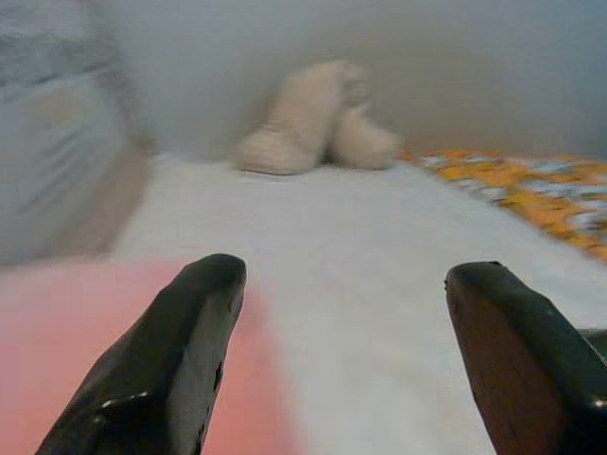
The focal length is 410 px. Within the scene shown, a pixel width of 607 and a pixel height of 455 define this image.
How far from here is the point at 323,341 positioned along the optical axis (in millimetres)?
449

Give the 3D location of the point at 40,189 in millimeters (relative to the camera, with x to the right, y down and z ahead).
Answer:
(-333, -47, 526)

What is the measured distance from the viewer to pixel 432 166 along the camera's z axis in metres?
1.205

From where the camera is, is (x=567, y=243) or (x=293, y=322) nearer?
(x=293, y=322)

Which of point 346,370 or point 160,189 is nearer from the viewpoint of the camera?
point 346,370

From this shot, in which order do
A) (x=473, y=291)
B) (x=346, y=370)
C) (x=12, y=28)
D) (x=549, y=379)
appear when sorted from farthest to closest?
(x=12, y=28) → (x=346, y=370) → (x=473, y=291) → (x=549, y=379)

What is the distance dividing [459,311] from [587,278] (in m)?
0.655

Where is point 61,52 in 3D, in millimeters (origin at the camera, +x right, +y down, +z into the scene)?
(-402, -291, 693)

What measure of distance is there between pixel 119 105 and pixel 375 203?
63.3cm

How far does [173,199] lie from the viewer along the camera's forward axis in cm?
86.5

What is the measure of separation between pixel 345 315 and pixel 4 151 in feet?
1.403

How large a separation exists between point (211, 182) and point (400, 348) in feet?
2.148

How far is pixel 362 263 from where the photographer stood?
63.0 cm

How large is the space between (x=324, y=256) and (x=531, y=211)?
0.517 m

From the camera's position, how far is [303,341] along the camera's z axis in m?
0.447

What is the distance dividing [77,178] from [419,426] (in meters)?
0.601

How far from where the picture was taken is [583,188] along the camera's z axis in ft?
3.540

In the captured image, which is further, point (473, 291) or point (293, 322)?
point (293, 322)

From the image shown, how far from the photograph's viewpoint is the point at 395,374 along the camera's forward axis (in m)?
0.407

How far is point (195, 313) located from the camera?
0.237 feet

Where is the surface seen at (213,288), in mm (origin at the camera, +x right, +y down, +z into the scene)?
(-18, 12, 83)

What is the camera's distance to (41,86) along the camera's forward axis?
23.06 inches

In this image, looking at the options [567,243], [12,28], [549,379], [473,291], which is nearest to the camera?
[549,379]
